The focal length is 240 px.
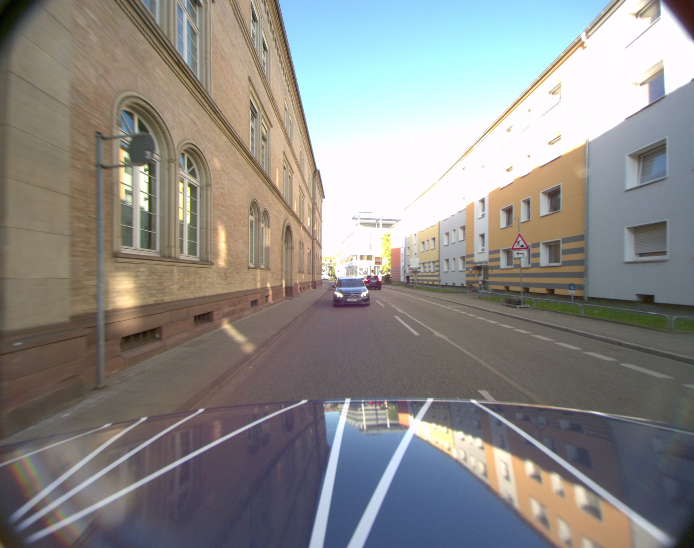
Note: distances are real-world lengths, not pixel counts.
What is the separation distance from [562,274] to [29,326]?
662 inches

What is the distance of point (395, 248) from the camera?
169ft

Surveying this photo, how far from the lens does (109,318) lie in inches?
145

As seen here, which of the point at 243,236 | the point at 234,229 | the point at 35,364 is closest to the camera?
the point at 35,364

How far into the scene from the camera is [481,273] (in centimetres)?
1990

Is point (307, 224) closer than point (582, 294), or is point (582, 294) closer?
point (582, 294)

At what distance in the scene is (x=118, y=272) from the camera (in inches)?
150

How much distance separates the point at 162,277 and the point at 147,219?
4.05 feet

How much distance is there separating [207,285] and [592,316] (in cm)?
1273

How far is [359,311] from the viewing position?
11320 millimetres

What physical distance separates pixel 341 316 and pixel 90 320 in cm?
755

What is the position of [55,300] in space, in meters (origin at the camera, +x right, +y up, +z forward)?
(-3.23, -0.26, 2.69)

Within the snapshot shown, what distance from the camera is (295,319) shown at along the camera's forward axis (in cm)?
899

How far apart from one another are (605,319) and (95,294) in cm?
1333

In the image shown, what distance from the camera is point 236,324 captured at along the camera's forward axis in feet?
25.6

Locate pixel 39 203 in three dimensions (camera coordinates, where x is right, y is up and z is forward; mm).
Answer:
(-3197, 759, 2520)

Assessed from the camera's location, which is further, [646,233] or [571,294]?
[571,294]

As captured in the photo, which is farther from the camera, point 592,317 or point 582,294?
point 582,294

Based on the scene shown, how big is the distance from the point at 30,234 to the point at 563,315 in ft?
44.6

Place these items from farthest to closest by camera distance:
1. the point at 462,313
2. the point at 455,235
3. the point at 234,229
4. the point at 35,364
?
1. the point at 455,235
2. the point at 462,313
3. the point at 234,229
4. the point at 35,364

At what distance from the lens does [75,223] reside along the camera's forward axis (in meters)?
3.21

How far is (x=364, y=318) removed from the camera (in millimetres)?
9590

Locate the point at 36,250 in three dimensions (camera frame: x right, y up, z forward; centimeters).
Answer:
(-320, 28, 250)
